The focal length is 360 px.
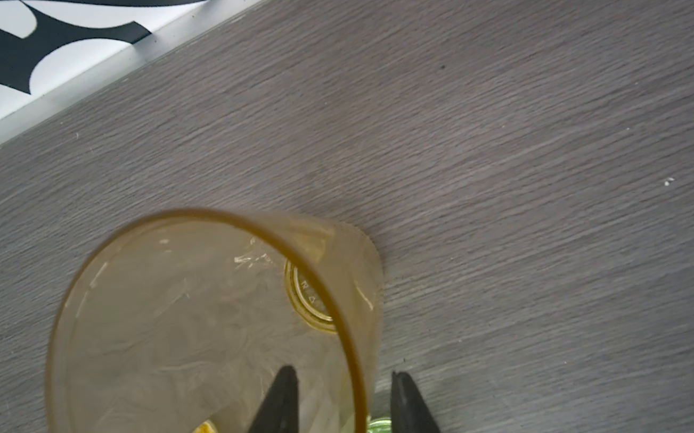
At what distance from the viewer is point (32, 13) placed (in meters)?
0.230

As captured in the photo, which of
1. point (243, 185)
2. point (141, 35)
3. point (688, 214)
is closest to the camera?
point (688, 214)

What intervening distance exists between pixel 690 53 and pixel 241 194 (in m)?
0.267

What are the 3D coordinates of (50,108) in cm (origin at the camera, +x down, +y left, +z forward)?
(-8.3, 23.8, 28.6)

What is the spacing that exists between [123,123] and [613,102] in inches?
12.55

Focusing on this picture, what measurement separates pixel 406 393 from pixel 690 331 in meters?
0.184

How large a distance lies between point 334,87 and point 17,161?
26.4 centimetres

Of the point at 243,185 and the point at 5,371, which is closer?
the point at 243,185

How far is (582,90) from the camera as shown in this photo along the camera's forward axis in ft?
0.625

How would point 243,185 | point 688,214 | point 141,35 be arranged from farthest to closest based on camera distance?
point 141,35 > point 243,185 > point 688,214

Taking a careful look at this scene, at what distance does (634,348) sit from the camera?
18.8 centimetres

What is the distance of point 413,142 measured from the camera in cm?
21.3

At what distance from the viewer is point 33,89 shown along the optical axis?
295mm

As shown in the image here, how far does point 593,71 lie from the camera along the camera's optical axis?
18.9 cm

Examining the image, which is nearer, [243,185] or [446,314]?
[446,314]

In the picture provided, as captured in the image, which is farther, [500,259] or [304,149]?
[304,149]

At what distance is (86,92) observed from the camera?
27.6cm

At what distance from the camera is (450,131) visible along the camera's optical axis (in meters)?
0.208

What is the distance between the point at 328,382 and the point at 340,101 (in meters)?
0.159

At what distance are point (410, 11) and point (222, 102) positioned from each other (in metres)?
0.137

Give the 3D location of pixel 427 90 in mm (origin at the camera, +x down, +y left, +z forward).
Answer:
(-72, -49, 211)

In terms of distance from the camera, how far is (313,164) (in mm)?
229

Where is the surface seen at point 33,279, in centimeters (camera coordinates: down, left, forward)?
(4.3, 24.0, 28.3)
